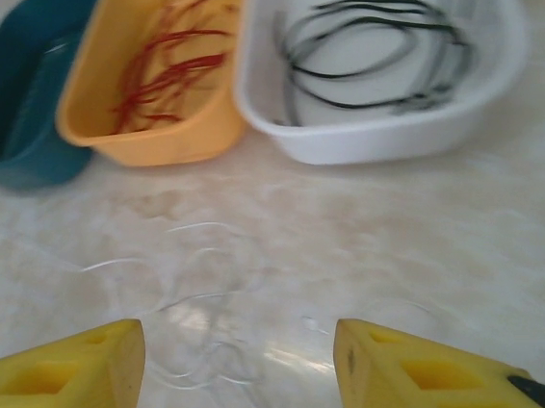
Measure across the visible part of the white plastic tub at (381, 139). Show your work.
Physical size ≈ 16.5 cm
Edges: (237, 63), (525, 63)
Apparent size = 525 - 237 = 288 px
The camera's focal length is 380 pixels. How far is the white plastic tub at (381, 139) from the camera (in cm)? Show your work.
Depth = focal length · physical size / apparent size = 380 · 16.5 / 288 = 21.8 cm
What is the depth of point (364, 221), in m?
0.252
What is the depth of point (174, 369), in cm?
25.9
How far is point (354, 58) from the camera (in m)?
0.307
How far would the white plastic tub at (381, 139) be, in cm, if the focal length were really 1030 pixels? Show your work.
Depth = focal length · physical size / apparent size = 1030 · 16.5 / 288 = 59.0 cm
